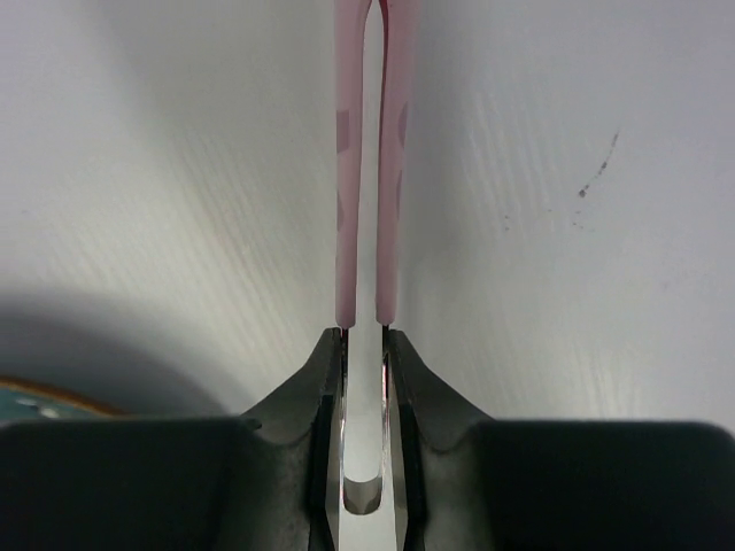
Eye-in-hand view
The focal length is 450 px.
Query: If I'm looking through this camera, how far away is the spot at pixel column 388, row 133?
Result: around 14.3 centimetres
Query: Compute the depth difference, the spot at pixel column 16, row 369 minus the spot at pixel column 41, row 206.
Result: around 3.1 centimetres
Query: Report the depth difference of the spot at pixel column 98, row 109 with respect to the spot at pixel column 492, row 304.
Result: around -3.5 centimetres
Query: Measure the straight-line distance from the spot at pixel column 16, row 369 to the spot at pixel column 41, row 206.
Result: around 7.8 centimetres
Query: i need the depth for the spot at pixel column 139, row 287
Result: around 17.0 centimetres
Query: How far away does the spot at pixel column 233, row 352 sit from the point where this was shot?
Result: around 18.4 centimetres
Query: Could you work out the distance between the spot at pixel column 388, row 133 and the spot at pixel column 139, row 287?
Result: around 10.9 centimetres
